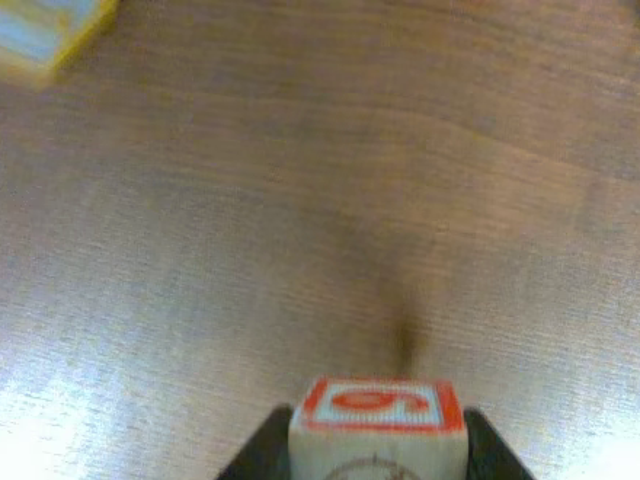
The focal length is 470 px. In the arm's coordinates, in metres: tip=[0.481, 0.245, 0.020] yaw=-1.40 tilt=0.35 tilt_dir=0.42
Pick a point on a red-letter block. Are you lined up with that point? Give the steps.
Red-letter block: pixel (377, 431)
Where the gripper would land: (374, 433)
Gap right in the picture ≈ 0.003 m
Gap up in the picture ≈ 0.010 m
Picture right, in the arm's axes = (cos(yaw), sin(yaw)) = (cos(-1.40), sin(-1.40)) = (0.170, -0.985)
Picture up, in the arm's axes = (-sin(yaw), cos(yaw)) = (0.985, 0.170)
Move = gap right · picture right + gap up · picture up = 0.003 · (0.170, -0.985) + 0.010 · (0.985, 0.170) = (0.010, -0.001) m
New position = tip + move = (0.481, 0.245) + (0.010, -0.001) = (0.491, 0.244) m
Length of the move = √(0.010² + (-0.001)²) = 0.010 m
Lined up (within 0.02 m)? 0.010 < 0.02, so yes
